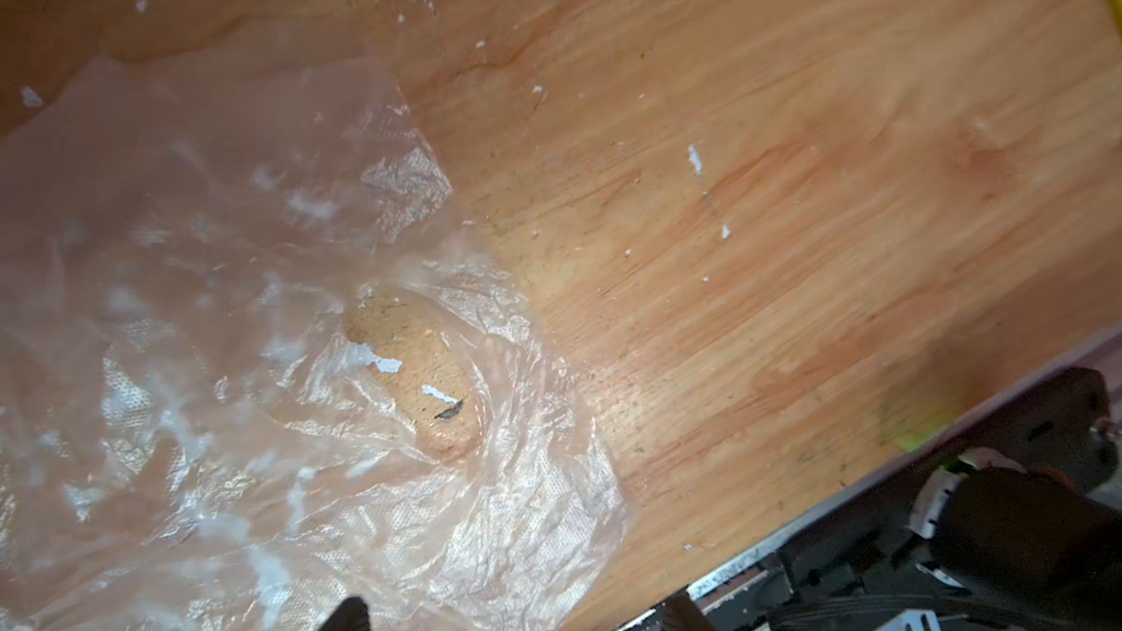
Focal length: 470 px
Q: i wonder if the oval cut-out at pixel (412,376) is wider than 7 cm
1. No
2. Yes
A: 1.
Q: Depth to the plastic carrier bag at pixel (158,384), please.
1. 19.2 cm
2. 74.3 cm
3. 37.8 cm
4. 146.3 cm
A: 1.
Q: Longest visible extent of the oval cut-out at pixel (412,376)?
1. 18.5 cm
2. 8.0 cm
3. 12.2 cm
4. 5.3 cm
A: 2.
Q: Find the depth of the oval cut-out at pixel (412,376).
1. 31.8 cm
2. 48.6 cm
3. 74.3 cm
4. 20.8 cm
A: 4.
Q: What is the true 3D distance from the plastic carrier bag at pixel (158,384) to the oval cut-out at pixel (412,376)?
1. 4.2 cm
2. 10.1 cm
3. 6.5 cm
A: 2.
